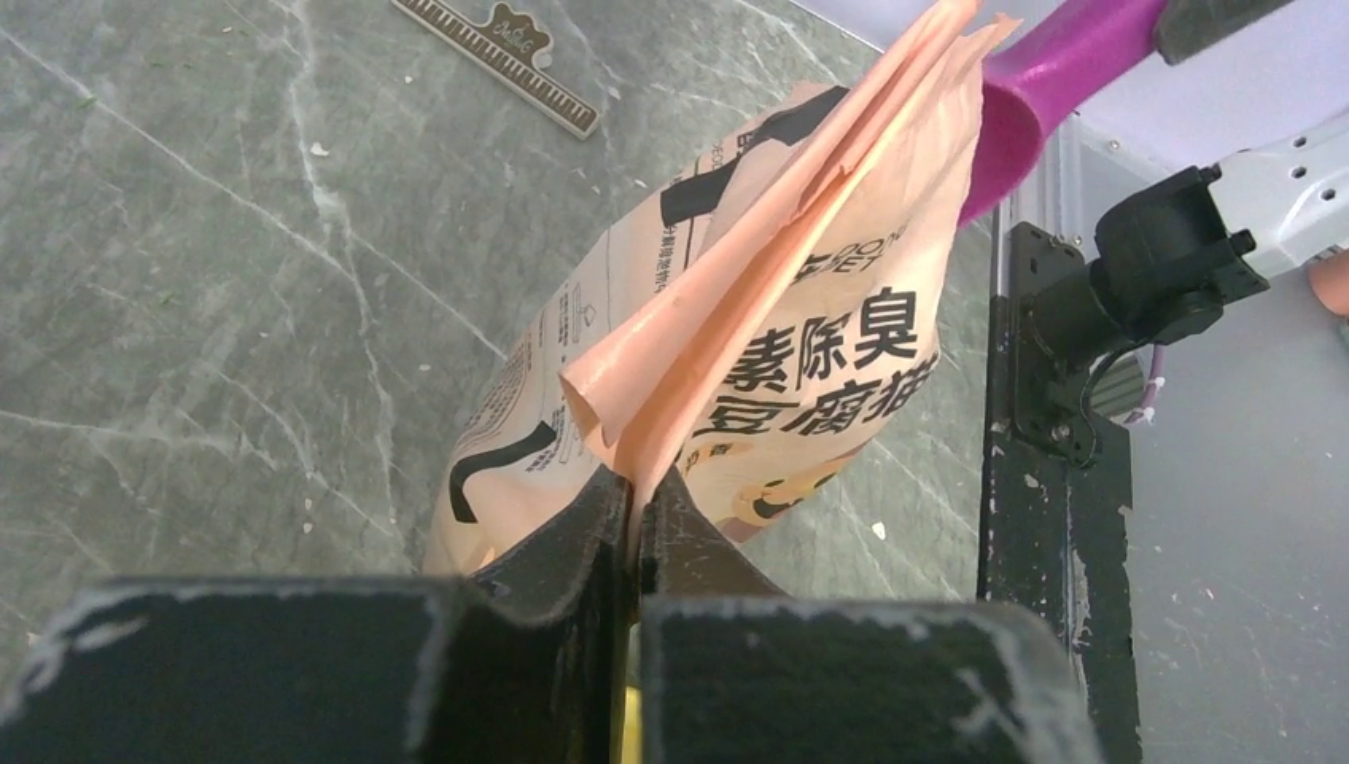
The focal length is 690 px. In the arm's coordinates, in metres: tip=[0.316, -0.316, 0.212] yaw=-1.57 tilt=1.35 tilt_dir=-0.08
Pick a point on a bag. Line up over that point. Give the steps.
Bag: at (723, 354)
Going straight down, the gripper lands at: (644, 466)
Offset right in the picture ≈ 0.002 m
Offset up in the picture ≈ 0.008 m
Picture right, in the arm's axes = (cos(yaw), sin(yaw)) = (cos(-1.57), sin(-1.57)) = (0.001, -1.000)
Picture up, in the arm's axes = (-sin(yaw), cos(yaw)) = (1.000, 0.001)
Move = offset right · picture right + offset up · picture up = 0.002 · (0.001, -1.000) + 0.008 · (1.000, 0.001) = (0.008, -0.002) m
Target = tip + move = (0.316, -0.316) + (0.008, -0.002) = (0.324, -0.318) m
Length of the move = √(0.008² + (-0.002)²) = 0.008 m
Lined up to begin with (within 0.02 m)? 0.008 < 0.02, so yes
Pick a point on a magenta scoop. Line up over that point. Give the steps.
Magenta scoop: at (1088, 43)
Going straight down, the gripper lands at: (644, 466)
Offset right in the picture ≈ 0.112 m
Offset up in the picture ≈ 0.123 m
Picture right, in the arm's axes = (cos(yaw), sin(yaw)) = (cos(-1.57), sin(-1.57)) = (0.001, -1.000)
Picture up, in the arm's axes = (-sin(yaw), cos(yaw)) = (1.000, 0.001)
Move = offset right · picture right + offset up · picture up = 0.112 · (0.001, -1.000) + 0.123 · (1.000, 0.001) = (0.123, -0.112) m
Target = tip + move = (0.316, -0.316) + (0.123, -0.112) = (0.439, -0.428) m
Length of the move = √(0.123² + (-0.112)²) = 0.166 m
Lined up to begin with (within 0.02 m)? 0.166 ≥ 0.02, so no
